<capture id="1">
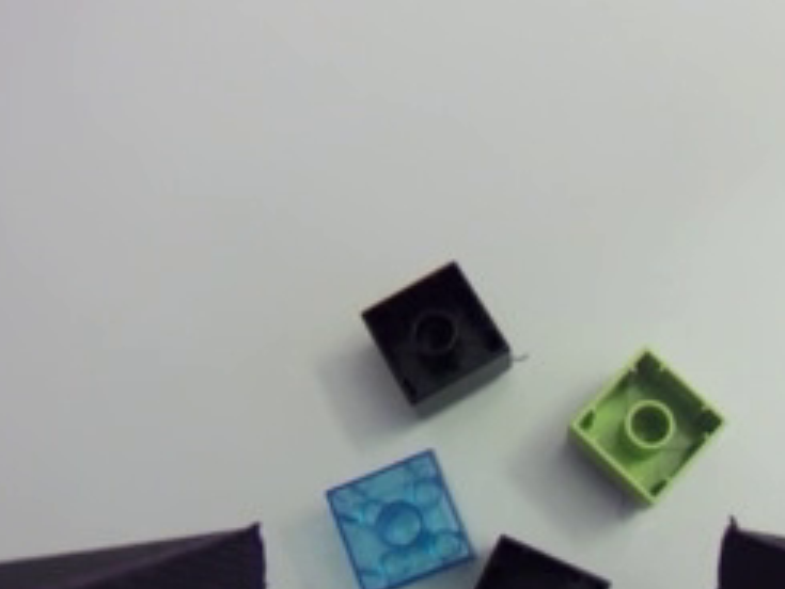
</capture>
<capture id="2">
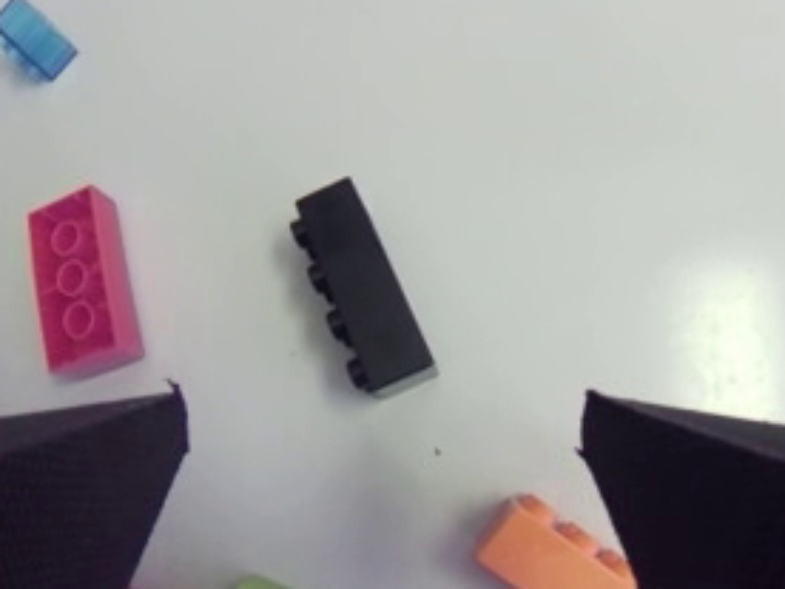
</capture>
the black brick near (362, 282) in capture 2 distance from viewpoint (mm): 187
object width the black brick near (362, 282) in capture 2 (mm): 21
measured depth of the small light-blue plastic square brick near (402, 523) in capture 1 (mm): 188
